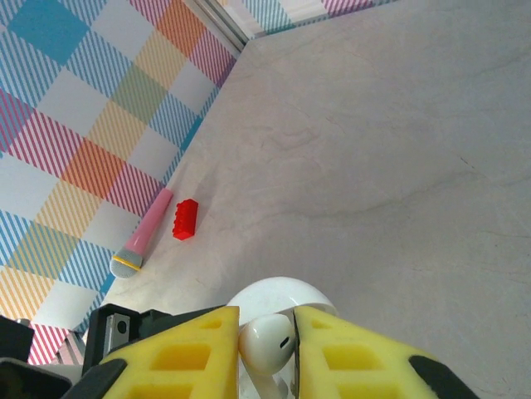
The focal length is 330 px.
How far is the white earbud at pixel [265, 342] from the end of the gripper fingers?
1.1 centimetres
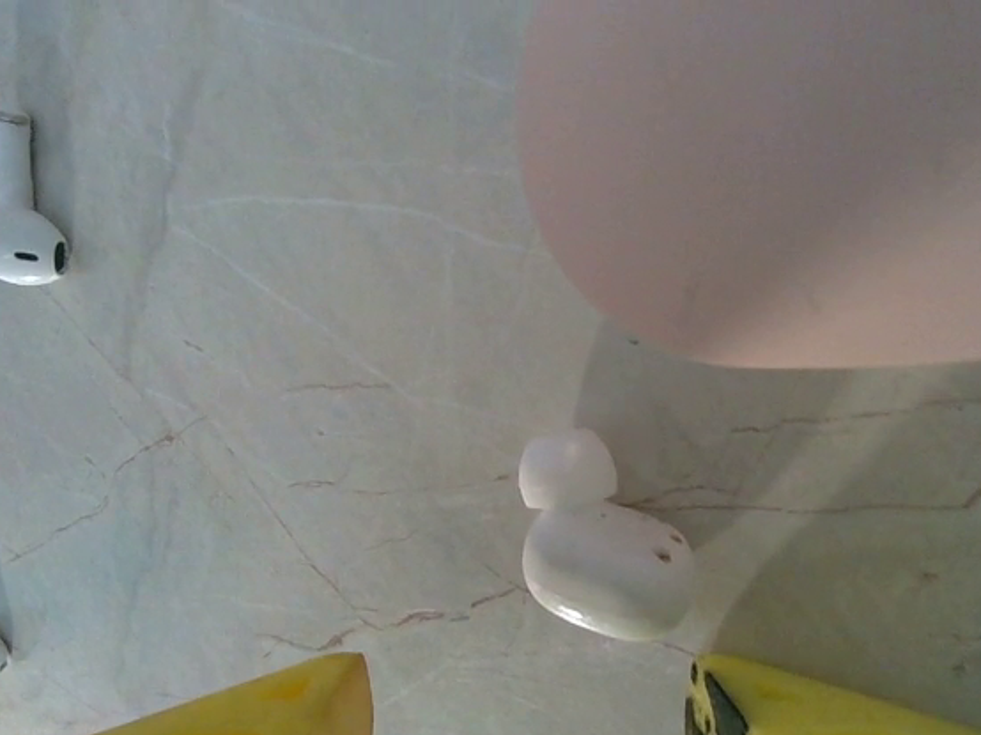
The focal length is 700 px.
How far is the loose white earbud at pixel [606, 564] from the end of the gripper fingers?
2.5 centimetres
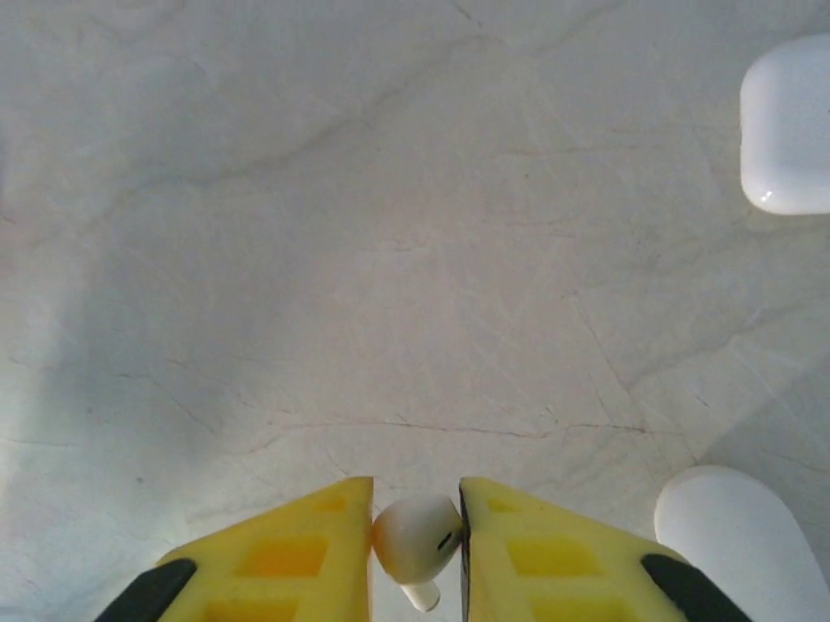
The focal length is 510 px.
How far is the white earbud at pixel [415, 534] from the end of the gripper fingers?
0.7 centimetres
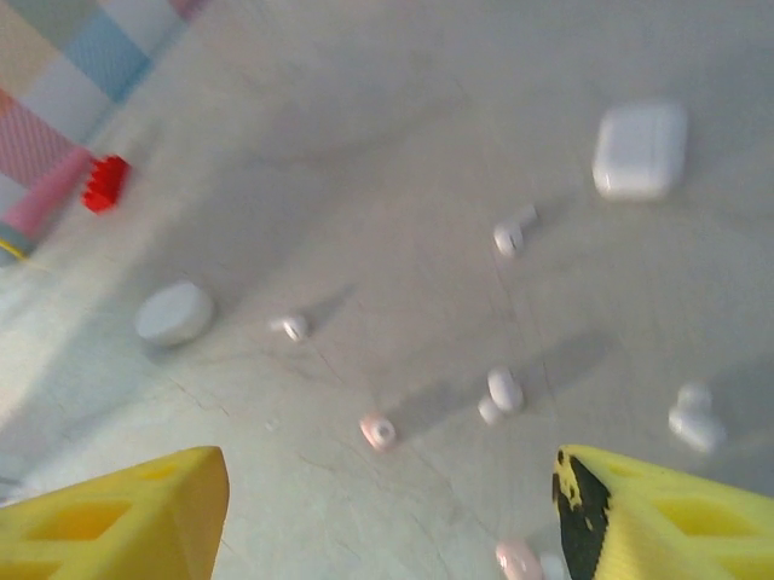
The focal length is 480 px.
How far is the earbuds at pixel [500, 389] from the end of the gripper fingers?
15.5 centimetres
